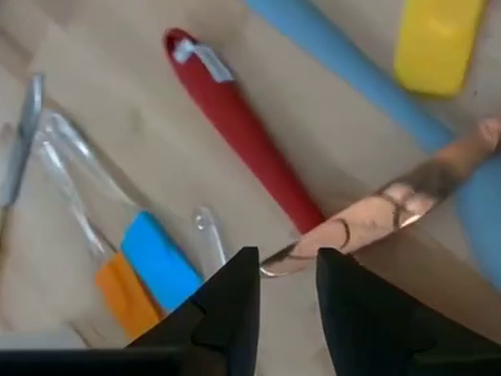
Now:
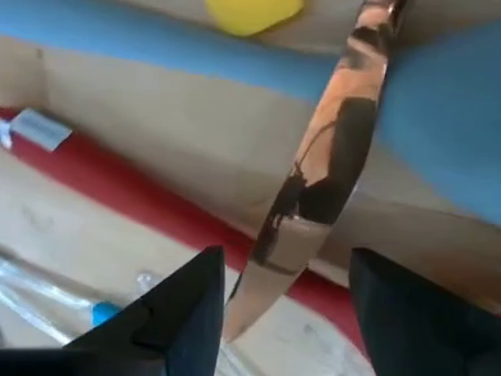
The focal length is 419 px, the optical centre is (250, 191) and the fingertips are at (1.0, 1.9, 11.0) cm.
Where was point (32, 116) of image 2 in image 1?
[211, 53]
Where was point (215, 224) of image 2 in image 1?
[301, 194]
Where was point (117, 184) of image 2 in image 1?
[249, 131]
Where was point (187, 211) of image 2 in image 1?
[287, 176]
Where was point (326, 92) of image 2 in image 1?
[436, 153]
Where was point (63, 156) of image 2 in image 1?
[220, 91]
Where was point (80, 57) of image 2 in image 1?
[274, 37]
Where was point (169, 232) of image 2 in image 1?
[267, 182]
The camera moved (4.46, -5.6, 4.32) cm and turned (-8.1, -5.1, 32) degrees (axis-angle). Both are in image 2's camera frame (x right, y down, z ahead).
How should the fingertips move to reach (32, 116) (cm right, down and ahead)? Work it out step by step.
Match in image 1: (211, 53)
Lens distortion: small
Corrected for the turn = (211, 53) rotated by (8.1, 5.1, -32) degrees = (159, 23)
Shift in x = 159 − 32 = 127 px
Pixels from centre = 159 − 250 = -91 px
Depth = (focal length × move right − pixels from centre × move ahead) / shift = (419 × 4.46 − (-91) × 4.32) / 127 = (1868.74 − (-393.12)) / 127 = 2261.86 / 127 = 17.8 cm
Right of the camera = (x − centre x) × depth / focal length = (32 − 250) × 17.8 / 419 = -9.3 cm
Down from the camera = (y − centre y) × depth / focal length = (116 − 191) × 17.8 / 419 = -3.2 cm
From the fingertips = (right, down, depth) − fingertips = (-9.3, -3.2, 17.8) − (1.0, 1.9, 11.0) = (-10.3, -5.1, 6.8) cm
Between the fingers? no
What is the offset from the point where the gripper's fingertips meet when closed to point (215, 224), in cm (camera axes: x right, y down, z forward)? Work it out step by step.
Match in image 1: (301, 194)
Lens distortion: small
Corrected for the turn = (301, 194) rotated by (8.1, 5.1, -32) degrees = (316, 98)
Shift in y = 98 − 224 = -126 px
Pixels from centre = 98 − 191 = -93 px
Depth = (focal length × move down − pixels from centre × move ahead) / shift = (419 × (-5.6) − (-93) × 4.32) / (-126) = (-2346.4 − (-401.76)) / (-126) = -1944.64 / (-126) = 15.4 cm
Right of the camera = (x − centre x) × depth / focal length = (215 − 250) × 15.4 / 419 = -1.3 cm
Down from the camera = (y − centre y) × depth / focal length = (224 − 191) × 15.4 / 419 = 1.2 cm
From the fingertips = (right, down, depth) − fingertips = (-1.3, 1.2, 15.4) − (1.0, 1.9, 11.0) = (-2.3, -0.7, 4.4) cm
Between the fingers? no
